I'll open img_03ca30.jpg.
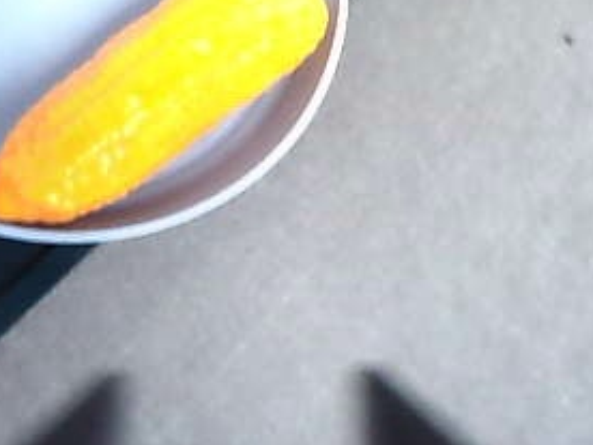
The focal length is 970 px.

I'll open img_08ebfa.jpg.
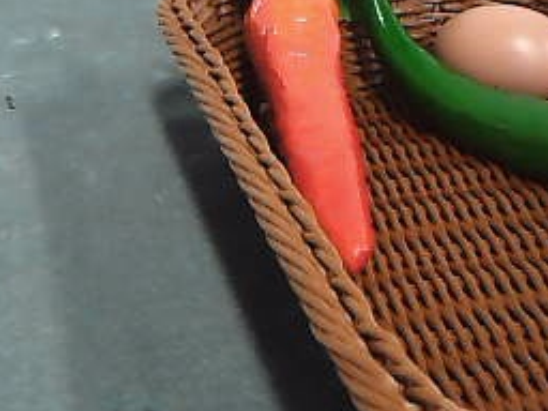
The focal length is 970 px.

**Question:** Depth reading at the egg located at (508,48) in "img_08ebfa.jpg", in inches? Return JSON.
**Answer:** {"result_in": 16.6}

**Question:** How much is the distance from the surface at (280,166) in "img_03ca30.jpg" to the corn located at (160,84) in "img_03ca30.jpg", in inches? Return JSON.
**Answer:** {"result_in": 2.9}

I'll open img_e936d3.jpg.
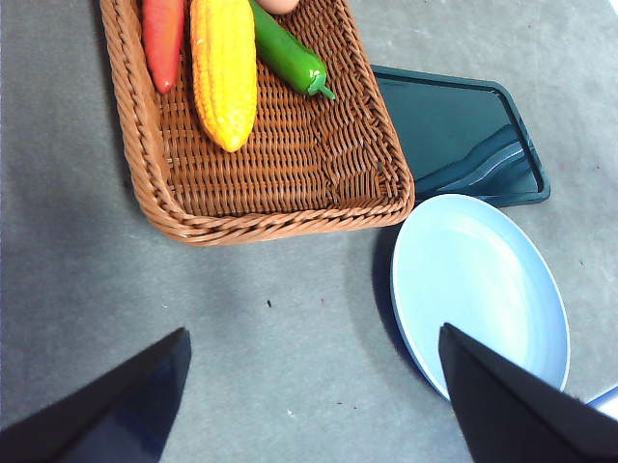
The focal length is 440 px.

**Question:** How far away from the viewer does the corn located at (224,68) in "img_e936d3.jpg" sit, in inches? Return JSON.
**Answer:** {"result_in": 11.9}

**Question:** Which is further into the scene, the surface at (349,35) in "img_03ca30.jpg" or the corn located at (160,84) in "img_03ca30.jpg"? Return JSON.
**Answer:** {"result": "surface at (349,35) in \"img_03ca30.jpg\""}

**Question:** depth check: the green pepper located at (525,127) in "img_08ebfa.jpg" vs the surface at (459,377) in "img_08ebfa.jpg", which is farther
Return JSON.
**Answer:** {"result": "green pepper located at (525,127) in \"img_08ebfa.jpg\""}

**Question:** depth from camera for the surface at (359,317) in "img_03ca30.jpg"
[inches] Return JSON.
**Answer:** {"result_in": 14.7}

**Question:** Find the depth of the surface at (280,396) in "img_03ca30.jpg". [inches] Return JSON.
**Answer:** {"result_in": 14.1}

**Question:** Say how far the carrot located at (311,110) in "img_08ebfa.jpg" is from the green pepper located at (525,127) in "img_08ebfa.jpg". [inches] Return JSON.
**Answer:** {"result_in": 3.3}

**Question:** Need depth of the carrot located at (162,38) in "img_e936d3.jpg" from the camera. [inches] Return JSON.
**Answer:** {"result_in": 12.2}

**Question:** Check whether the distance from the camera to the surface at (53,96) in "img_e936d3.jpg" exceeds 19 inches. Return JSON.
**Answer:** {"result": false}

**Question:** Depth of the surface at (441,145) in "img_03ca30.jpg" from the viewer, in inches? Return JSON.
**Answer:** {"result_in": 15.6}

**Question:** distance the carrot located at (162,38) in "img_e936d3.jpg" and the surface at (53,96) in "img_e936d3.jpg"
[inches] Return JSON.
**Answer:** {"result_in": 3.3}

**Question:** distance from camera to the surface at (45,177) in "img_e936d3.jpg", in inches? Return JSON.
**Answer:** {"result_in": 10.9}

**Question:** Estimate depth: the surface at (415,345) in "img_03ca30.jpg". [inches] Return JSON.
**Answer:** {"result_in": 14.9}

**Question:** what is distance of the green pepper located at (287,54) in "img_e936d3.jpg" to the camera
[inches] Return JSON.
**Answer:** {"result_in": 14.1}

